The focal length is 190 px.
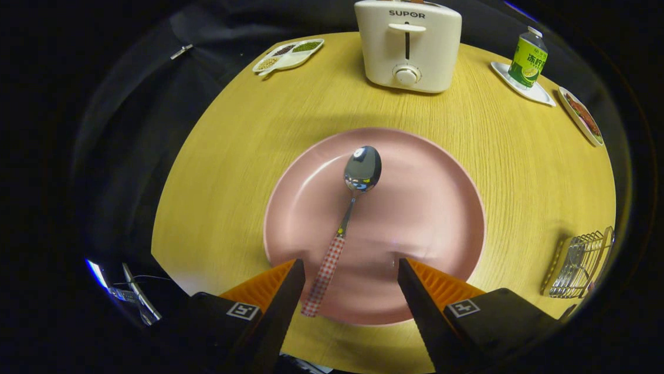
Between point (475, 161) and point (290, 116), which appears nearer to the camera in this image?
point (475, 161)

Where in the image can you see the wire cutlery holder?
(579, 261)

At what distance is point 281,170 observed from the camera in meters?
0.227

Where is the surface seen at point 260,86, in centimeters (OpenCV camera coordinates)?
(-16.3, -25.0, 34.5)

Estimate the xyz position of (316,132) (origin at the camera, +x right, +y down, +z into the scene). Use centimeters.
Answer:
(-2.1, -8.0, 23.9)

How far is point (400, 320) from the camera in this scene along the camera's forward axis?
0.368ft

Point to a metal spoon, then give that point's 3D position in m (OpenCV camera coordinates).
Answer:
(348,205), at (0.015, 0.020, 0.181)

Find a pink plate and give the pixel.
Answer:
[430, 205]

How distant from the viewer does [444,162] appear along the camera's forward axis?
0.162 m

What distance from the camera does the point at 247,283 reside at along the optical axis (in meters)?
0.100

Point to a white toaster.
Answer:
(407, 44)

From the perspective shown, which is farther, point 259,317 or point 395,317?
point 395,317

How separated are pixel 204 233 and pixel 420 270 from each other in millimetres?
273

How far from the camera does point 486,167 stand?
163mm

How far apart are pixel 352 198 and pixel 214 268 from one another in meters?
0.215

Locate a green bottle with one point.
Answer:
(528, 59)

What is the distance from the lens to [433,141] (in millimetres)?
193

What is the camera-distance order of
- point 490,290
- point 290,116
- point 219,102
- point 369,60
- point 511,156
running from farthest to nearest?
point 219,102 > point 290,116 > point 369,60 > point 511,156 > point 490,290

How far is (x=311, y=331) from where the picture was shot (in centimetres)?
14.8

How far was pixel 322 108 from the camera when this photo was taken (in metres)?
0.256

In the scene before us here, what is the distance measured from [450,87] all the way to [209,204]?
418 mm

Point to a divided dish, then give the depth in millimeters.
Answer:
[289, 56], 351 millimeters

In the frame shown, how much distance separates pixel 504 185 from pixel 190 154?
20.37 inches
